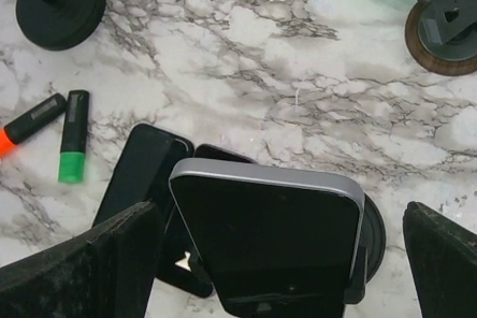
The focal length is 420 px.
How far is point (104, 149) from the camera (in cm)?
46.6
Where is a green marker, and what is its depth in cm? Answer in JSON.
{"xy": [74, 135], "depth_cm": 45.9}
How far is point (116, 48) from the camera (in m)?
0.486
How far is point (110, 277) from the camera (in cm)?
10.7
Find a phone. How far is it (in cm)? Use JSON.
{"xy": [275, 232], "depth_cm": 16.3}
